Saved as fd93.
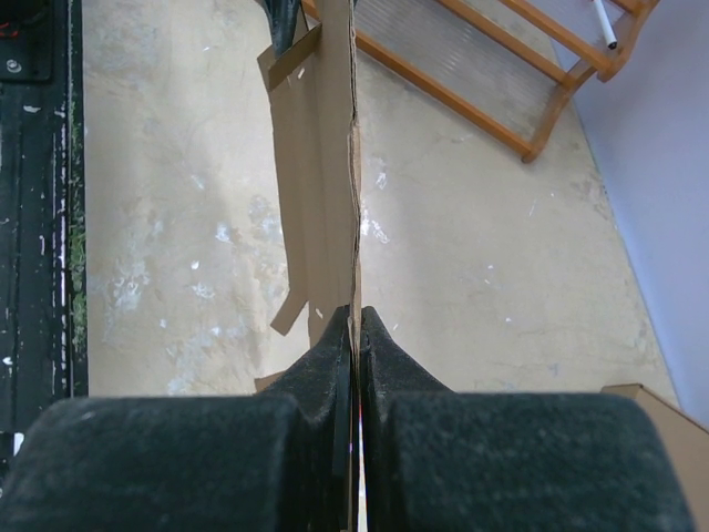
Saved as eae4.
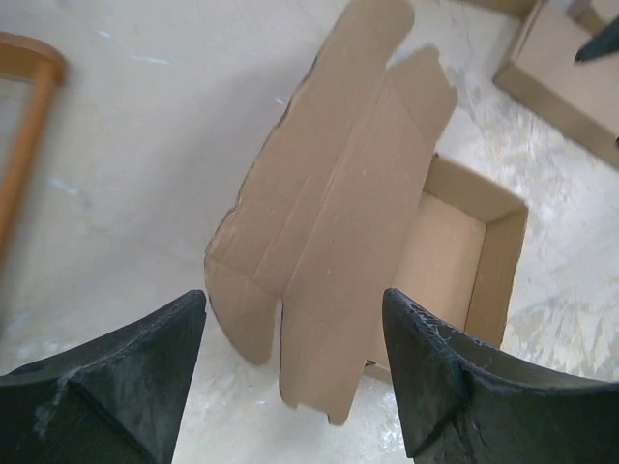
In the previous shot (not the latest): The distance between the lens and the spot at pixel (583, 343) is 0.572 m.
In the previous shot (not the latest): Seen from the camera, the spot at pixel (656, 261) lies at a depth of 0.614 m.
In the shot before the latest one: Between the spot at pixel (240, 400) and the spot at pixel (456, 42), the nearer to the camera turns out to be the spot at pixel (240, 400).
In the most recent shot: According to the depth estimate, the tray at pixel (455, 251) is 0.351 m from the camera.
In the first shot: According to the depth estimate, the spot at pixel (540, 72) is 0.699 m from the camera.
